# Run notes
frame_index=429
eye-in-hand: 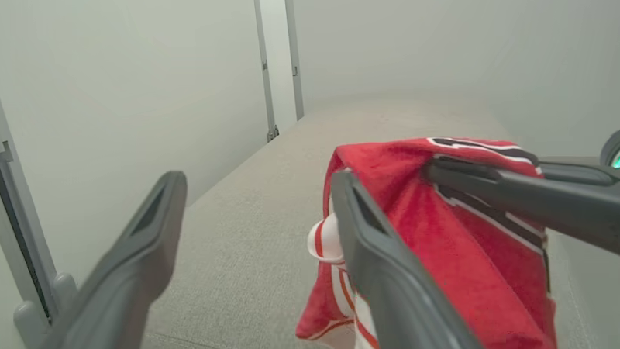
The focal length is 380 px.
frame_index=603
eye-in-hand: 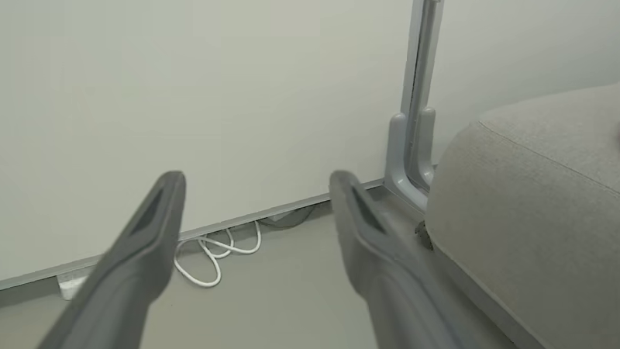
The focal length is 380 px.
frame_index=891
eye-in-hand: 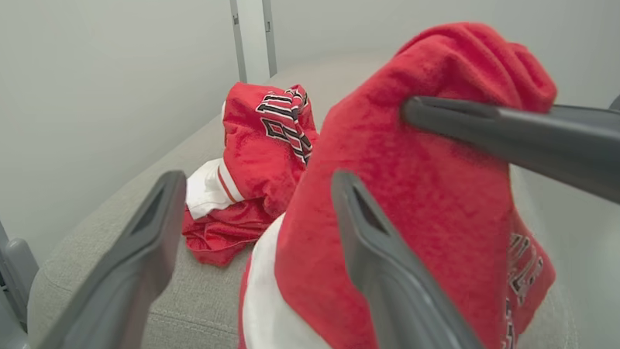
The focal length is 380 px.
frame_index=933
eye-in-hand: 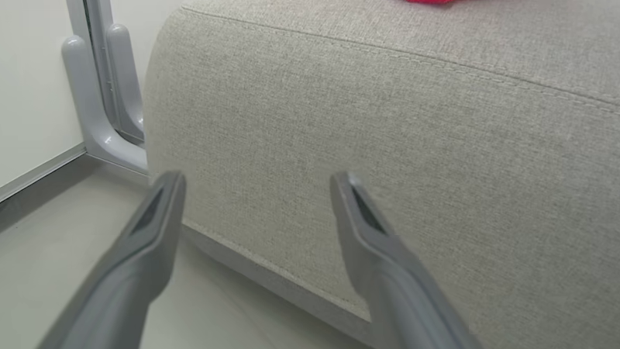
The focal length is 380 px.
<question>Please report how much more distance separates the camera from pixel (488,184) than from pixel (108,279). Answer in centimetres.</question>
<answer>17.3</answer>
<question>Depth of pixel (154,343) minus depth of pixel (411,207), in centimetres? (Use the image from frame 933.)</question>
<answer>15.4</answer>
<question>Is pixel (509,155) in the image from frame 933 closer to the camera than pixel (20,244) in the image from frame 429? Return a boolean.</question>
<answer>true</answer>
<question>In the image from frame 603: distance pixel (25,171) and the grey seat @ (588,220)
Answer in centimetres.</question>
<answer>79.5</answer>
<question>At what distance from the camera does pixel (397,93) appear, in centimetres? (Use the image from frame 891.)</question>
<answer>13.9</answer>
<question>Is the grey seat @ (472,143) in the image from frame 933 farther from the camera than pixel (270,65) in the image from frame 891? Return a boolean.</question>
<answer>false</answer>
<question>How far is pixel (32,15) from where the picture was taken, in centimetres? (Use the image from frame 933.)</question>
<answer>43.4</answer>
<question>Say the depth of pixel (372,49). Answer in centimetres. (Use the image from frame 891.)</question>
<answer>122.6</answer>
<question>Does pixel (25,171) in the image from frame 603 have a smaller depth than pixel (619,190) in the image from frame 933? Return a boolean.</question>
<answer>false</answer>
